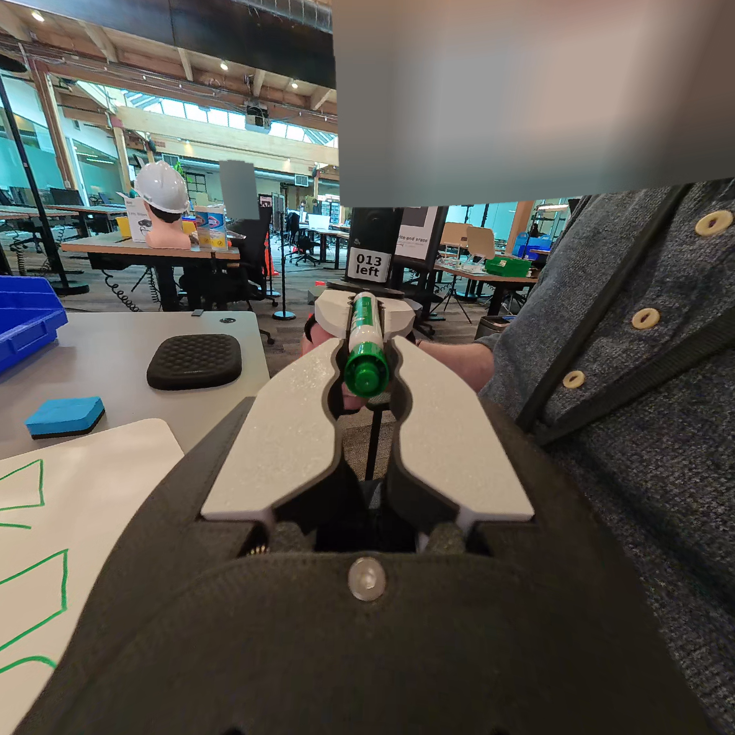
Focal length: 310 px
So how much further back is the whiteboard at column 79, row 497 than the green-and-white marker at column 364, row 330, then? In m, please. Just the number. 0.120
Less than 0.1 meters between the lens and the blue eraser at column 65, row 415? No.
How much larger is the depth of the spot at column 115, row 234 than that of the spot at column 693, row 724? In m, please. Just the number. 1.890
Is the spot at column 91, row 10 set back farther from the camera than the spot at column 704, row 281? Yes.
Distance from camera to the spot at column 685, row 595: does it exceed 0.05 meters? Yes.
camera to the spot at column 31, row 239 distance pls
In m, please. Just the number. 3.979
